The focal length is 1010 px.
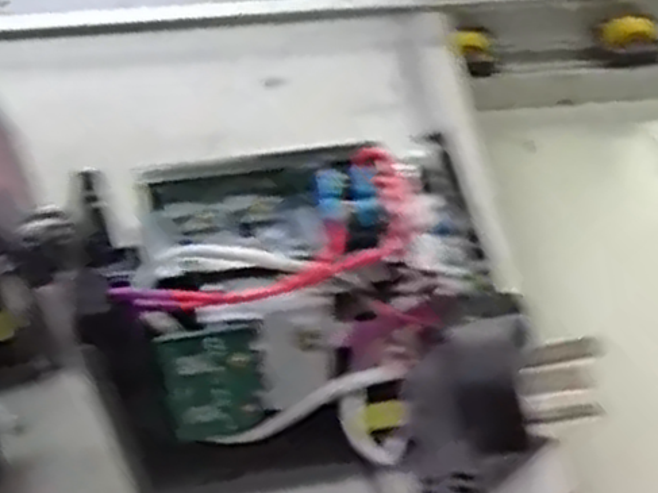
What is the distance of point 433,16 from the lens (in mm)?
889

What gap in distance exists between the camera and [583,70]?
90.0 cm

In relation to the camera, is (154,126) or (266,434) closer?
(266,434)

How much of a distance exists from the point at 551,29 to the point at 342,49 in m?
0.191

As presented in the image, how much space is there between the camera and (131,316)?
48.3cm

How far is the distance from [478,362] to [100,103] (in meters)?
0.671

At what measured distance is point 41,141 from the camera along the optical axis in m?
0.854

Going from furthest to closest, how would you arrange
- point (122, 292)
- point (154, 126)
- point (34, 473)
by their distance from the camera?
point (154, 126)
point (34, 473)
point (122, 292)

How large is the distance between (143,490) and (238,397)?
0.082 m

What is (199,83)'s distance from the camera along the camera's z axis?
0.874 meters

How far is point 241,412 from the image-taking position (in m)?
0.544

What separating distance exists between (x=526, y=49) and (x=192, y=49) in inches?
11.58

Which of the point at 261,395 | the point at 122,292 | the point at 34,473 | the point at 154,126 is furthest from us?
the point at 154,126

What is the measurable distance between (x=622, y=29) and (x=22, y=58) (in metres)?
0.534

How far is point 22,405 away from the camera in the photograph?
0.627m

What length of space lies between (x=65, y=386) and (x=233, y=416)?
15.1 centimetres

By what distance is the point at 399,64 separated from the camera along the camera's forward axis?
877 mm

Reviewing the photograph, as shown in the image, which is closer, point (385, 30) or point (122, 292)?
point (122, 292)

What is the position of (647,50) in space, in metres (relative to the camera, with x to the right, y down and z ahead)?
(0.287, -0.176, 0.905)

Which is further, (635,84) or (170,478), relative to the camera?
(635,84)

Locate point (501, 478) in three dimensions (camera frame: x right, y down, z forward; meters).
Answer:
(0.100, 0.135, 0.583)

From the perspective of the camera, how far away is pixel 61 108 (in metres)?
0.869

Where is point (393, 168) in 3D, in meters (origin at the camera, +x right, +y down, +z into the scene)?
(0.035, -0.042, 0.545)
